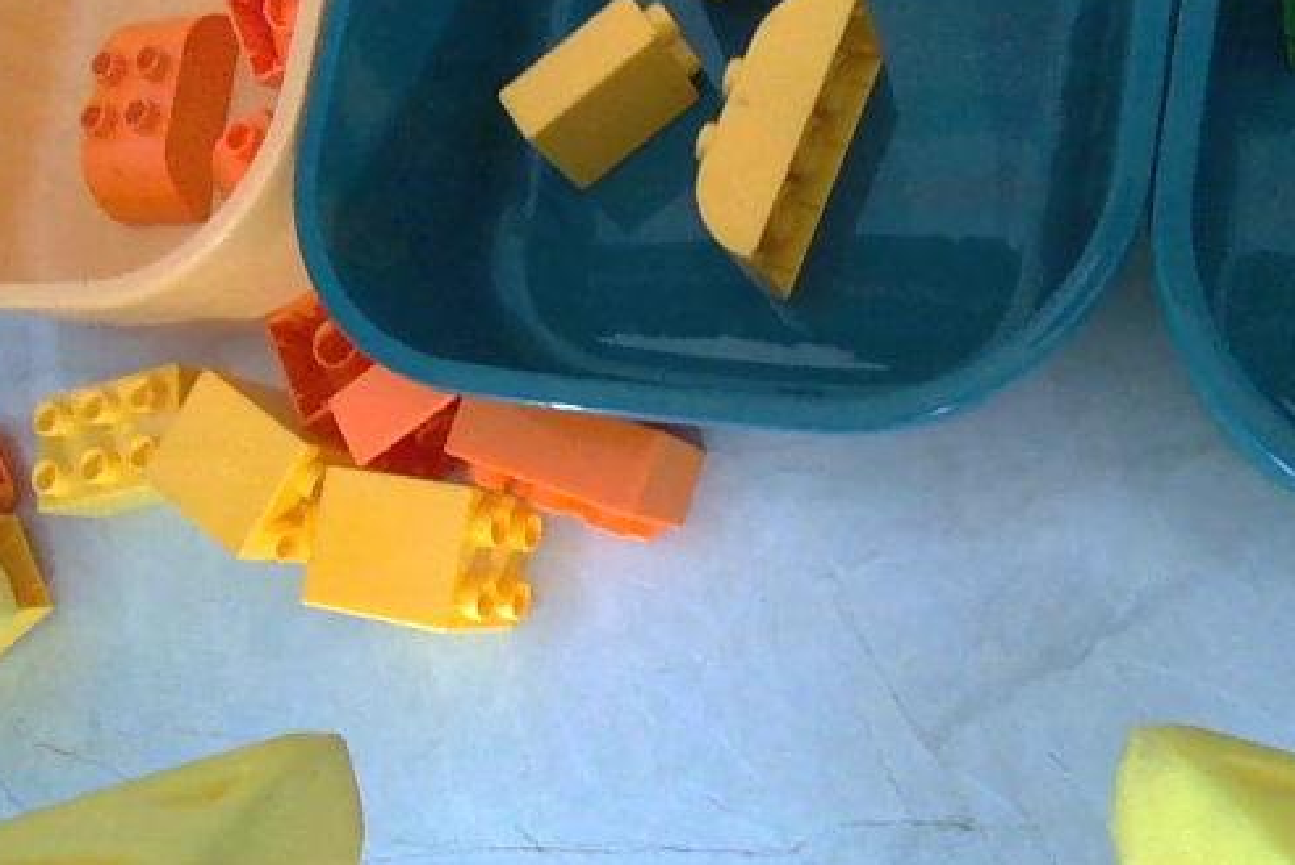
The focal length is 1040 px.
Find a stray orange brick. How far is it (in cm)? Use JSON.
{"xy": [626, 477], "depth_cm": 21.4}
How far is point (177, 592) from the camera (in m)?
0.279
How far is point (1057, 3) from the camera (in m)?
0.237
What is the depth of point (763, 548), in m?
0.234
